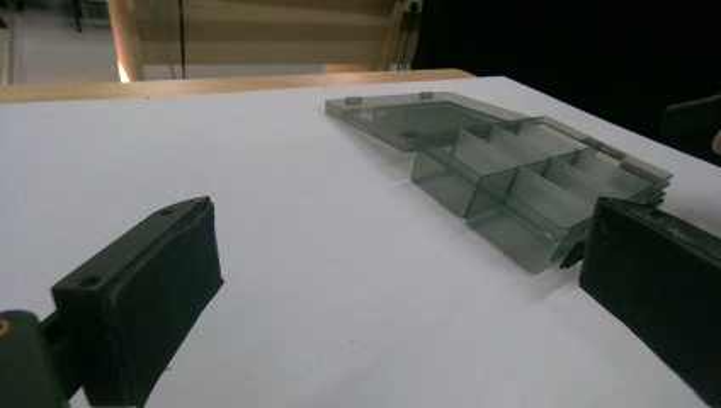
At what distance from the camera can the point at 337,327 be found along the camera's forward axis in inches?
7.37

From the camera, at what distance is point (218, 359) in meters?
0.163

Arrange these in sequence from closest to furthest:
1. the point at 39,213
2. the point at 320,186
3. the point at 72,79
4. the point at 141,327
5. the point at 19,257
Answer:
the point at 141,327 → the point at 19,257 → the point at 39,213 → the point at 320,186 → the point at 72,79

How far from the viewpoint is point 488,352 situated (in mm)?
191

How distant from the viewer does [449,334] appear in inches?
7.73

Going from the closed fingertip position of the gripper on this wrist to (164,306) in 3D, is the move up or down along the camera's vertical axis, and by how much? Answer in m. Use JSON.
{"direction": "down", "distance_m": 0.018}

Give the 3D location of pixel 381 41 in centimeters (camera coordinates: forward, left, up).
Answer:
(186.3, -10.8, 82.3)

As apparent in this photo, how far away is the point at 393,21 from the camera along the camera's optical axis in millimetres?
1831

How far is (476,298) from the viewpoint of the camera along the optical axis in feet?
0.722

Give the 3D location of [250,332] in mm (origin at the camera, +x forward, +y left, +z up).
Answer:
(176, 52, -61)

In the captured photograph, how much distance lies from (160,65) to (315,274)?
150.8 centimetres

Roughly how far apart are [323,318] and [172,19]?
1497mm

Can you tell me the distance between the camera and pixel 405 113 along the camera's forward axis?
1.421 ft

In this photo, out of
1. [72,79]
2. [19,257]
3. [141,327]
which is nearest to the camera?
[141,327]

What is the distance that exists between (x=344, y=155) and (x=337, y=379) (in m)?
0.208

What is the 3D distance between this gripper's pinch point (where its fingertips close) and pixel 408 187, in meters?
0.198

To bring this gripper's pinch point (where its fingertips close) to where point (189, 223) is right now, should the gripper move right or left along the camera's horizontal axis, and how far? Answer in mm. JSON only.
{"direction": "left", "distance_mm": 46}

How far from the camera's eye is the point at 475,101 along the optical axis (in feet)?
1.602

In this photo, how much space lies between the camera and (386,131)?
325 mm

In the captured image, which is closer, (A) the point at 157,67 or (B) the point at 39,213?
(B) the point at 39,213

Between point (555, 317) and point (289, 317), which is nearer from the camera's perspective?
point (289, 317)

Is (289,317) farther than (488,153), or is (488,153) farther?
(488,153)

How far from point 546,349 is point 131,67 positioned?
1.684m

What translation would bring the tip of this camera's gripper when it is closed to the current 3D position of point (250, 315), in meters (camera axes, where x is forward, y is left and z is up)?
(0.072, 0.064, -0.054)

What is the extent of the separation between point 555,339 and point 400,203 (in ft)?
0.447

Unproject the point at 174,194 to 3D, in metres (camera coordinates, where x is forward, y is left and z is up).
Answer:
(0.247, 0.125, 0.006)

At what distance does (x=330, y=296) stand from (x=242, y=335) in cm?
5.0
